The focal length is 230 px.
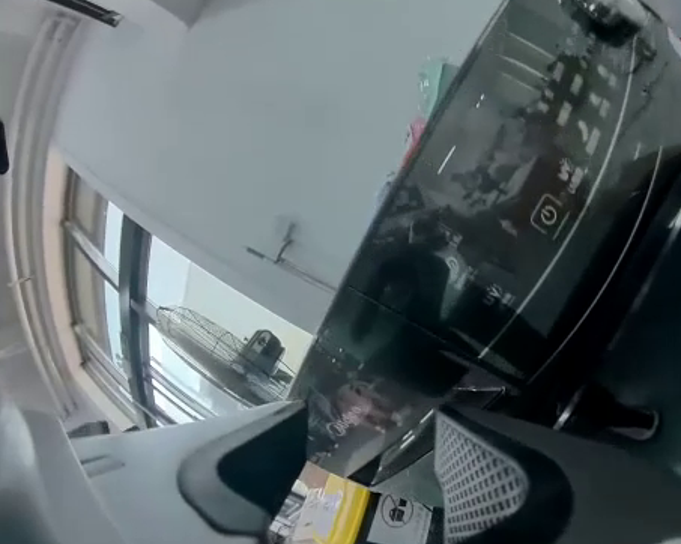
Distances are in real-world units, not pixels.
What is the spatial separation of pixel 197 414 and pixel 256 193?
7.049 ft

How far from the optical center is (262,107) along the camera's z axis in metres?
0.828

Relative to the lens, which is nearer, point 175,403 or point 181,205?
point 181,205

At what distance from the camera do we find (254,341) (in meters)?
0.834

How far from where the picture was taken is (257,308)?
1342 mm

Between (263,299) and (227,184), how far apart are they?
52.9 centimetres

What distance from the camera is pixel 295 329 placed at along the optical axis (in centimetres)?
128.9

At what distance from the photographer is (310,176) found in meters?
0.855

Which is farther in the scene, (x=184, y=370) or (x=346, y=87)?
(x=184, y=370)

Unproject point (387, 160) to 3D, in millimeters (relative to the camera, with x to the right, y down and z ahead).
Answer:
(161, -411, 783)

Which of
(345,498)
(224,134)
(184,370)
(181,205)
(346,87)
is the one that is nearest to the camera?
(345,498)

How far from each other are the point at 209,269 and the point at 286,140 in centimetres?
67.5

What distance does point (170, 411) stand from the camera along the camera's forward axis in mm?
1924

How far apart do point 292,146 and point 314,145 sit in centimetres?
9.1

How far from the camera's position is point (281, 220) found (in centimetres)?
91.7

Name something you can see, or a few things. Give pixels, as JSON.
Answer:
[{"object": "detergent drawer", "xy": [372, 377]}, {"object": "glossy control panel", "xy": [552, 203]}]

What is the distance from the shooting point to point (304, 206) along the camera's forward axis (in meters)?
0.886

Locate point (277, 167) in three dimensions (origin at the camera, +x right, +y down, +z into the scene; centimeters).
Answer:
(-25.4, -41.5, 87.4)
